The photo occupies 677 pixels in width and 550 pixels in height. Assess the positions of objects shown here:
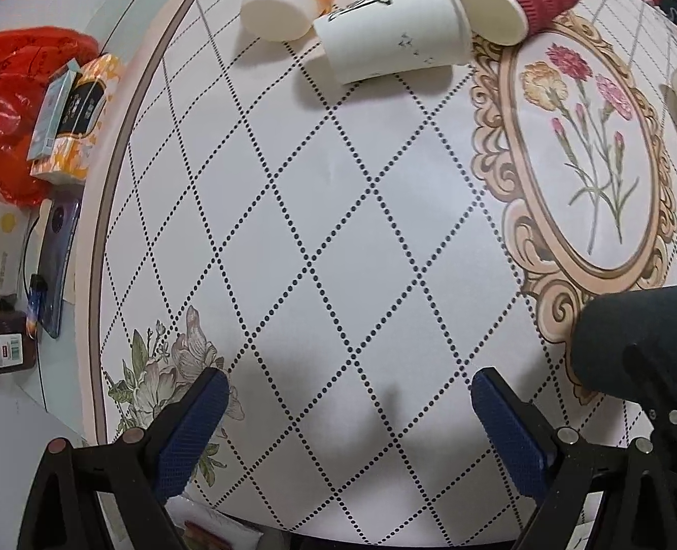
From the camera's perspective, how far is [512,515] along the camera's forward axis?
0.517 feet

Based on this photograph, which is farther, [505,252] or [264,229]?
[264,229]

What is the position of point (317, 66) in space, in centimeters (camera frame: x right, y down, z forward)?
(-1.7, -15.9, 20.0)

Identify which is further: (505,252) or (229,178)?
(229,178)

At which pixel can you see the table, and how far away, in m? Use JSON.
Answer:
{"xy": [346, 239], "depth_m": 0.190}

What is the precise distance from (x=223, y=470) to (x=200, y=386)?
15.9 centimetres

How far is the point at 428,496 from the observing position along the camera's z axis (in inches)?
6.73

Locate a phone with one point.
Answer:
(60, 265)

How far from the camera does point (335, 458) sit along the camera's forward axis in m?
0.183

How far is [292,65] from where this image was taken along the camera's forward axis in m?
0.203

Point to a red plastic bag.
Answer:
(1, 88)

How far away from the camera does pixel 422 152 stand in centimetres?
18.5

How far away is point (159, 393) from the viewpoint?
0.684 ft

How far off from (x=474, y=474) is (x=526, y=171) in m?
0.209

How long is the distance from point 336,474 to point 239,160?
0.753 feet

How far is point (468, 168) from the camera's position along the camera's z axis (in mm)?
179

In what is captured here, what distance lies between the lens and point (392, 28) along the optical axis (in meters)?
0.138

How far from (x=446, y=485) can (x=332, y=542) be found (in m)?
0.105

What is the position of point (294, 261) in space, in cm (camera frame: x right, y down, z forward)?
(-2.7, -0.8, 19.4)
